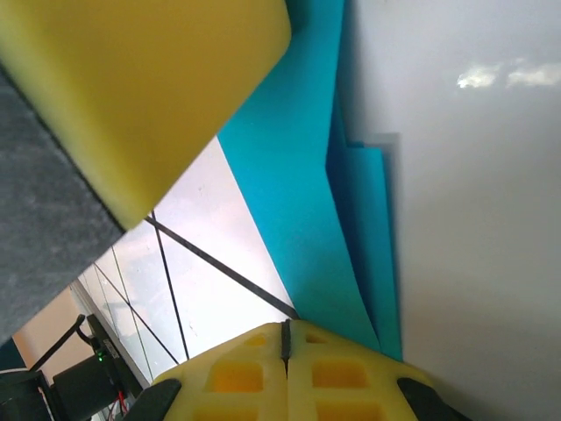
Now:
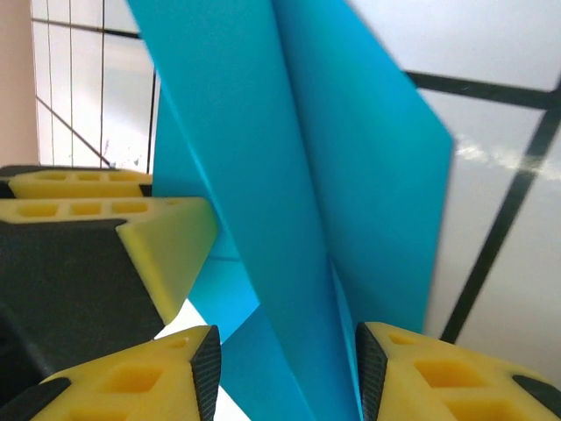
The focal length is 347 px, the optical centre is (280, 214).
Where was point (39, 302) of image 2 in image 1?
out of view
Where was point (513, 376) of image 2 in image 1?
on the gripper
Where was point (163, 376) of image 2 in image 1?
on the gripper
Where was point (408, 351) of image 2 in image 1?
on the gripper
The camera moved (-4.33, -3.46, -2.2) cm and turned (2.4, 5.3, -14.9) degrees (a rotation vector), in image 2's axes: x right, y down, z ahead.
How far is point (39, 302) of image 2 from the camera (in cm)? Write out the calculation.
Same point in image 1: out of view, so can't triangulate
Depth: about 8.5 cm
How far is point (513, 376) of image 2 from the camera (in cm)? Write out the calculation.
Same point in image 1: it moves with the camera, so can't triangulate
Depth: about 6.2 cm
